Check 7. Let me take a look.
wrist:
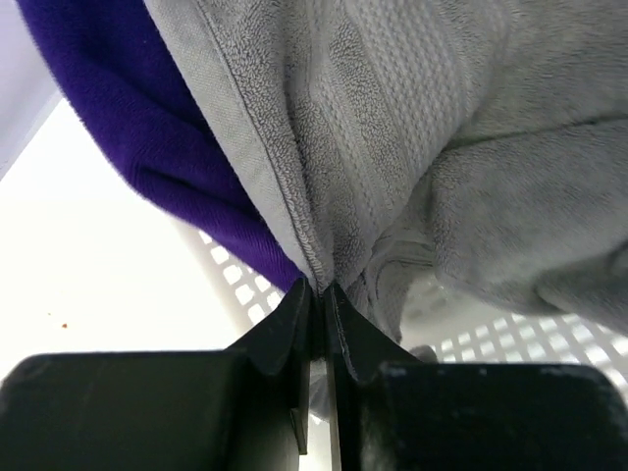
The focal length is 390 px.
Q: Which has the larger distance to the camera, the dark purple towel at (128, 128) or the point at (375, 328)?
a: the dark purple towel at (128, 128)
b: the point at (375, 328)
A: a: the dark purple towel at (128, 128)
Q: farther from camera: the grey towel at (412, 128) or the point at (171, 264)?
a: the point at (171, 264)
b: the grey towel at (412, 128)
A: a: the point at (171, 264)
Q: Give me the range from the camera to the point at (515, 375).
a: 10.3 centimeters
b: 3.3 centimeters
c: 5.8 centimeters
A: b: 3.3 centimeters
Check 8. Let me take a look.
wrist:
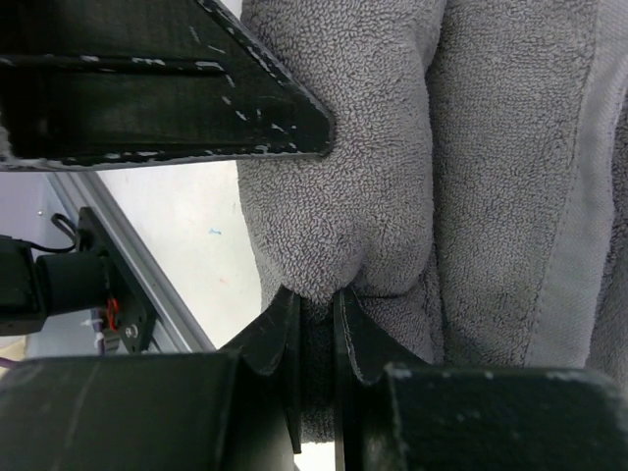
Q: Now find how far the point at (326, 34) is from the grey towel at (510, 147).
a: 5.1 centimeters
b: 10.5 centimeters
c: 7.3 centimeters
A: c: 7.3 centimeters
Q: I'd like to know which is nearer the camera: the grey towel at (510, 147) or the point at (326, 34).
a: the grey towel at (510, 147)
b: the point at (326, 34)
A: b: the point at (326, 34)
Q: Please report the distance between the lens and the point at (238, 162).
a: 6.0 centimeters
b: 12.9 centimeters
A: b: 12.9 centimeters
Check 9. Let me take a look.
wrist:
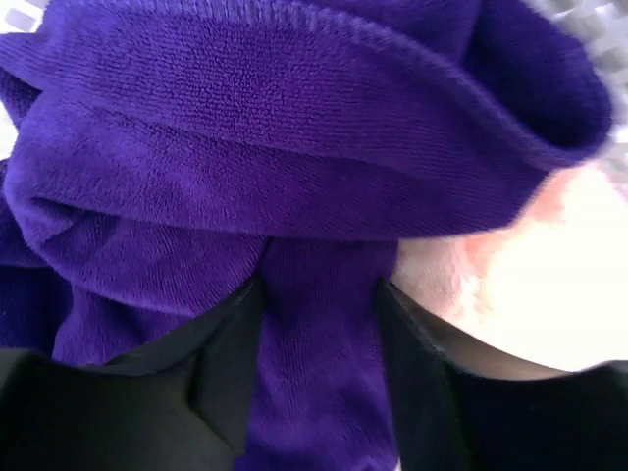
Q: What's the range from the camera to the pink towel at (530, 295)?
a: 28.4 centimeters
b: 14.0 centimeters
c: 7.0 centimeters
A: b: 14.0 centimeters
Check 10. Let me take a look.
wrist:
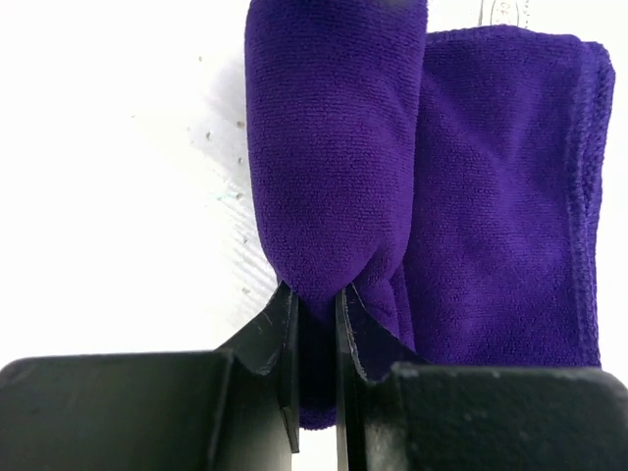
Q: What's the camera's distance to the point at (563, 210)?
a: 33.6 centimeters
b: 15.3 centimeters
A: b: 15.3 centimeters
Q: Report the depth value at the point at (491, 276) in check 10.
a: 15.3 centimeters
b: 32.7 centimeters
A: a: 15.3 centimeters
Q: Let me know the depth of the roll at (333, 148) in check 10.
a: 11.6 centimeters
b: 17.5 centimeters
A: a: 11.6 centimeters
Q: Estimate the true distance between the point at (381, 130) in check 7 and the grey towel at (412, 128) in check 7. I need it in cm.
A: 1.3 centimeters.
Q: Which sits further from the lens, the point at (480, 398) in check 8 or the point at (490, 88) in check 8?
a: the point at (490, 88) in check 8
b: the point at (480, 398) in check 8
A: a: the point at (490, 88) in check 8
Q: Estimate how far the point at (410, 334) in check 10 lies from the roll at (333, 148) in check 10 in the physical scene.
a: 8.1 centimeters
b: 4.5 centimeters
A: a: 8.1 centimeters
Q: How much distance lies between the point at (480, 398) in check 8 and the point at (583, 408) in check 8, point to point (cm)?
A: 0.8 centimeters.
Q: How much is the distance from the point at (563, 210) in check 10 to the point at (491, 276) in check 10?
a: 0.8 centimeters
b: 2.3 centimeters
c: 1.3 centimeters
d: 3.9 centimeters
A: d: 3.9 centimeters
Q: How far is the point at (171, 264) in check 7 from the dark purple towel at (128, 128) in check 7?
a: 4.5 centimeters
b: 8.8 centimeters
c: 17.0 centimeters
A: c: 17.0 centimeters
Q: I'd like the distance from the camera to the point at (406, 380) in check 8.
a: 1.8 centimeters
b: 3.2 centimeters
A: b: 3.2 centimeters
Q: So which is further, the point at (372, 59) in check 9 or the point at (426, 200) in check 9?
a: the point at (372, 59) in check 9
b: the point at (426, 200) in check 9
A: b: the point at (426, 200) in check 9
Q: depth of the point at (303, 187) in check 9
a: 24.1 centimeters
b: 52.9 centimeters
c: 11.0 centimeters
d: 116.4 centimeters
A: c: 11.0 centimeters
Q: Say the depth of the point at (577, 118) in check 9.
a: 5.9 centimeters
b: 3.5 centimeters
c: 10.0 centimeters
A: c: 10.0 centimeters
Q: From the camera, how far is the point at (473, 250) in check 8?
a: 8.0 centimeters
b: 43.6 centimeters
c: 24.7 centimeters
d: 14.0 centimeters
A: d: 14.0 centimeters
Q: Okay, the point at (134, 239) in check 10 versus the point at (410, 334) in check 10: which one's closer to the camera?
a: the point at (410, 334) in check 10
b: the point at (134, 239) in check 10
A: a: the point at (410, 334) in check 10
